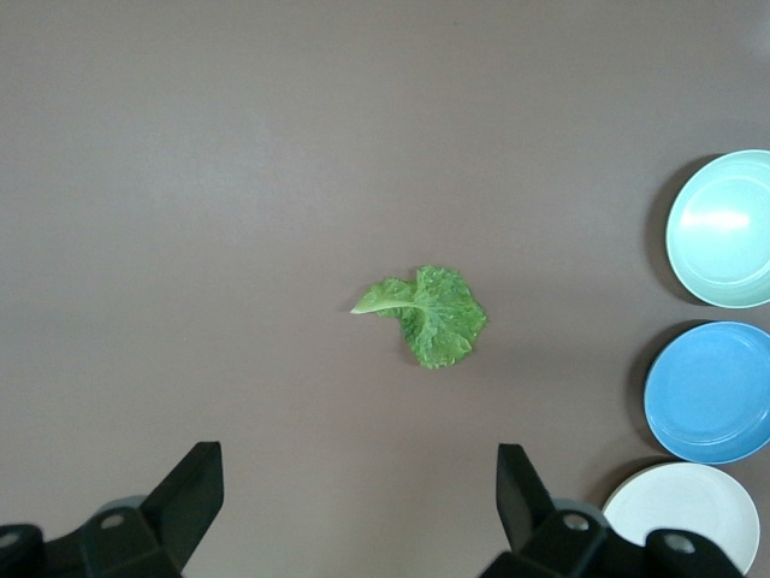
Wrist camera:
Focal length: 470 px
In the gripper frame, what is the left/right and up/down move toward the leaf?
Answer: 7.2 centimeters right; 0.3 centimeters up
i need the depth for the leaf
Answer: 60.2 centimeters
